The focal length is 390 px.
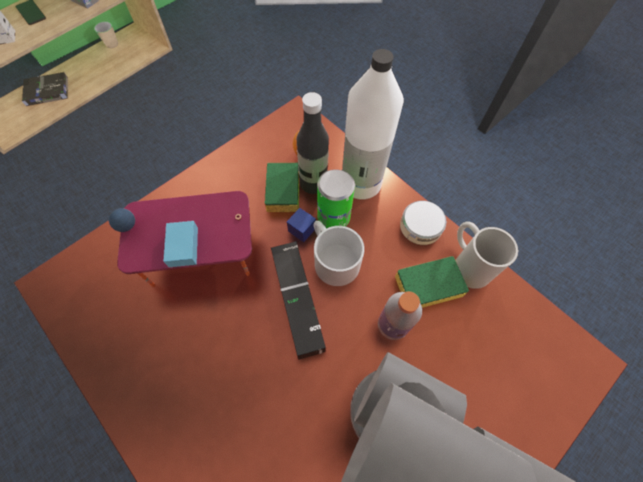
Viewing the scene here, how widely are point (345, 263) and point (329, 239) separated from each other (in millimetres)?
55

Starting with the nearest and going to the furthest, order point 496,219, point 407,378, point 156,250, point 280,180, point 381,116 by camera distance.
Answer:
point 407,378 → point 381,116 → point 156,250 → point 280,180 → point 496,219

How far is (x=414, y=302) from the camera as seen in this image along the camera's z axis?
573 millimetres

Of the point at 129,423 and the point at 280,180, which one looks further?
the point at 280,180

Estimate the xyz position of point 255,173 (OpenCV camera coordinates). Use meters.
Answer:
(-0.144, -0.147, 0.839)

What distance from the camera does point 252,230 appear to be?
2.549 ft

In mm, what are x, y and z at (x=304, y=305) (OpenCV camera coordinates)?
(-30, 112, 669)

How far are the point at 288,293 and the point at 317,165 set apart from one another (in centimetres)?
24.6

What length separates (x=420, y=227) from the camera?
74.3cm

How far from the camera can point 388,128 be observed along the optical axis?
631 millimetres

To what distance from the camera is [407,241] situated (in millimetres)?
769

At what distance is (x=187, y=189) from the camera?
81.9 cm

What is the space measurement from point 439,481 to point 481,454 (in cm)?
3.8

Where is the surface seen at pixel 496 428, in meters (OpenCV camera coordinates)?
(0.281, 0.302, 0.623)

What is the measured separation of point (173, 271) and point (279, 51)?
1.61m

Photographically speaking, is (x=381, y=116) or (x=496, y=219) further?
(x=496, y=219)

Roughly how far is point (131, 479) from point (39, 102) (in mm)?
1659

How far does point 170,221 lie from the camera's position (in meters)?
0.67

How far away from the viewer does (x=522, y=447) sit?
61.1 cm

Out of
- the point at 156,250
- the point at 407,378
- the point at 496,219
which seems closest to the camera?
the point at 407,378

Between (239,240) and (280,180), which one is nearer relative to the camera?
(239,240)

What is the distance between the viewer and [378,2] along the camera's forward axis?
2157 millimetres

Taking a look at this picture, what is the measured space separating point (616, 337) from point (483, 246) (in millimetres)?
1016
